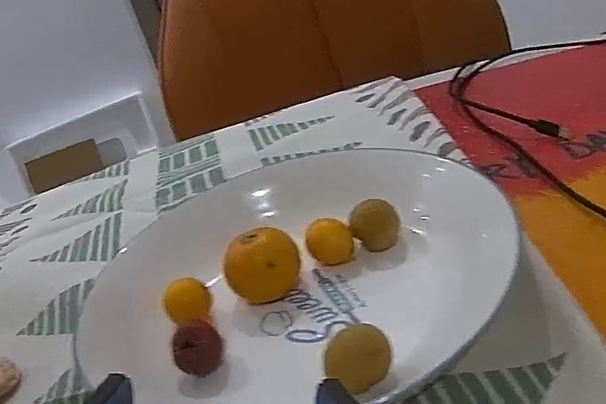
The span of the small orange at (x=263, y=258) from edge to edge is 1.4 inches.
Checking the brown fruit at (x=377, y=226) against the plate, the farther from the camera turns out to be the brown fruit.
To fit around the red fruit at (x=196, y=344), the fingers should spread 0.9 inches.
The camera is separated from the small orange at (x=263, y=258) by 11.0 inches.
